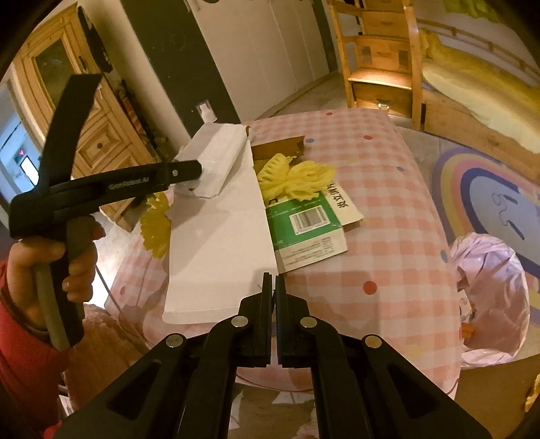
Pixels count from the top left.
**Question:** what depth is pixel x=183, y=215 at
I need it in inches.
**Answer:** around 7.0 in

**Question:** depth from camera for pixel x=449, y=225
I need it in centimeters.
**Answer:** around 56.7 cm

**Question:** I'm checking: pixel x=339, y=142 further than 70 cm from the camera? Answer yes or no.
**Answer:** no

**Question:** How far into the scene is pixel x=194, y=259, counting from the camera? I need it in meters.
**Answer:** around 0.157 m

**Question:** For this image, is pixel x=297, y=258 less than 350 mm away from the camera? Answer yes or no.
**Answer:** yes

